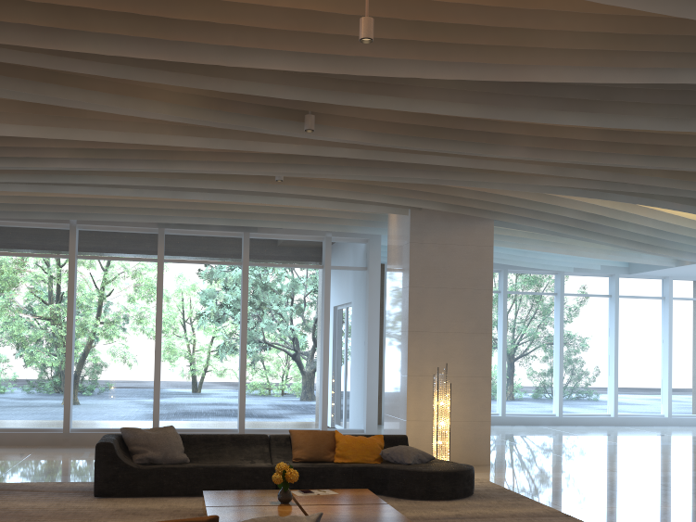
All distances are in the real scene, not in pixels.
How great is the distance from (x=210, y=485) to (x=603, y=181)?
556 cm

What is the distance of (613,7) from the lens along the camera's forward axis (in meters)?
5.58

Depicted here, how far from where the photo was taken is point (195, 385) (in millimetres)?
13409

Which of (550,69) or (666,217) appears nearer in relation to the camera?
(550,69)

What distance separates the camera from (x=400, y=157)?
27.6 feet

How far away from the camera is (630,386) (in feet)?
63.1

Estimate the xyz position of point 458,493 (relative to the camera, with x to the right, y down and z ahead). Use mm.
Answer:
(1178, 2480, 8629)

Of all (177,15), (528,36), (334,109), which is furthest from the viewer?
(334,109)

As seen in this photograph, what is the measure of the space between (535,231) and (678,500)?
510 centimetres

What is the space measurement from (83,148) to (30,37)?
3.55 metres

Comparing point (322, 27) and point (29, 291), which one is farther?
point (29, 291)

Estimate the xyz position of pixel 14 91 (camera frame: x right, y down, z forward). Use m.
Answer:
(-2.63, -1.33, 6.55)

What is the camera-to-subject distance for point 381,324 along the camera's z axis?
58.7ft

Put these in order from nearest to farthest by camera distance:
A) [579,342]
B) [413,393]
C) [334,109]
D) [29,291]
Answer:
[334,109], [413,393], [29,291], [579,342]

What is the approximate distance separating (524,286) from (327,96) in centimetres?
1324

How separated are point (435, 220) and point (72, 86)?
6.29m

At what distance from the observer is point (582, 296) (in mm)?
19162

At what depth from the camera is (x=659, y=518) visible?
7.95 meters

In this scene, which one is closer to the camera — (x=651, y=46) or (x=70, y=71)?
(x=651, y=46)

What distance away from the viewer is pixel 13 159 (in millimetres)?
8981

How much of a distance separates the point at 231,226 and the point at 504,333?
7.66m

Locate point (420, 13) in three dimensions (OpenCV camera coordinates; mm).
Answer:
(472, -1613, 5527)

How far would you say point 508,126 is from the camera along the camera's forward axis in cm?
791
